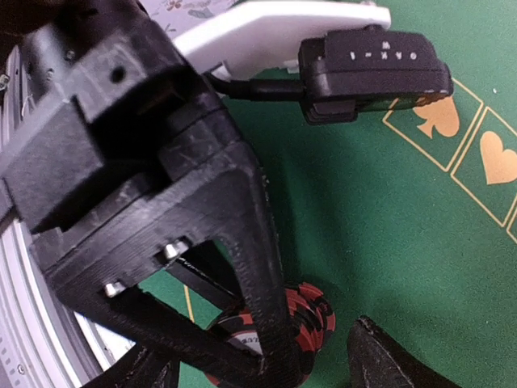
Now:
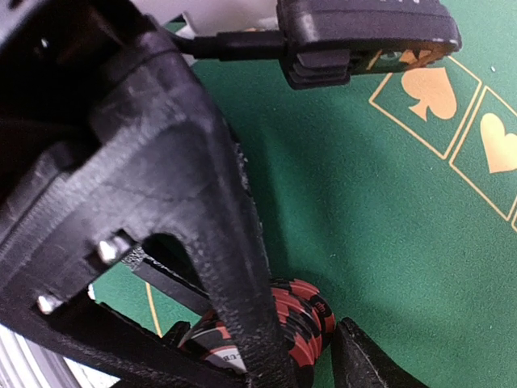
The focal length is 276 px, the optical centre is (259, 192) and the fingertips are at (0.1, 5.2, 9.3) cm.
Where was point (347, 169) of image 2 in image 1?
[362, 178]
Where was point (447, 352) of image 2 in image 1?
[447, 343]
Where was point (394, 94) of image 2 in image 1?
[405, 115]
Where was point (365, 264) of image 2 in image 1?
[376, 259]
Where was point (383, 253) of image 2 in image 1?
[391, 250]
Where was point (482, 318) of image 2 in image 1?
[479, 313]
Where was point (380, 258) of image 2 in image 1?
[388, 254]
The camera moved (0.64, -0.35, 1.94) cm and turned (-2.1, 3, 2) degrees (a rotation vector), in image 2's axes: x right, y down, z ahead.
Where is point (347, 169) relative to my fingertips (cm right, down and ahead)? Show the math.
Match in image 1: (362, 178)
Lens distortion: small
Corrected for the turn = (362, 178) rotated by (2.1, -3, -2) degrees = (345, 165)
Parallax in y = 165 - 169 = -4 px, too small to triangulate
Estimated depth ~ 10.7 cm
Right of the camera = (x - centre x) * depth / focal length = (347 - 259) * 10.7 / 276 = 3.4 cm
Down from the camera = (y - centre y) * depth / focal length = (169 - 192) * 10.7 / 276 = -0.9 cm
From the fingertips = (right, down, depth) - fingertips = (3.4, -0.9, 10.7) - (0.1, 5.2, 9.3) = (3.3, -6.1, 1.4) cm
Would the fingertips close on that exact spot? no
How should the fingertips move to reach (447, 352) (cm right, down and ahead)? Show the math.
Match in image 1: (447, 343)
Lens distortion: too large to triangulate
Estimated depth ~ 8.7 cm
Right of the camera ~ 8.3 cm
Down from the camera ~ 7.0 cm
From the fingertips = (right, down, depth) - fingertips = (8.3, 7.0, 8.7) - (0.1, 5.2, 9.3) = (8.2, 1.8, -0.6) cm
Would the fingertips close on that exact spot? no
